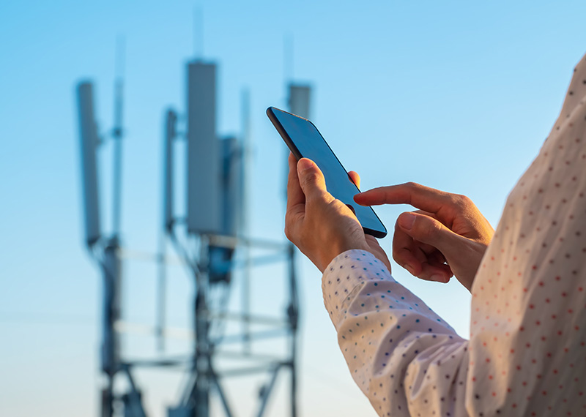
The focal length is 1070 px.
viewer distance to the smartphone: 90.3 centimeters
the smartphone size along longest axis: 14.3 centimeters
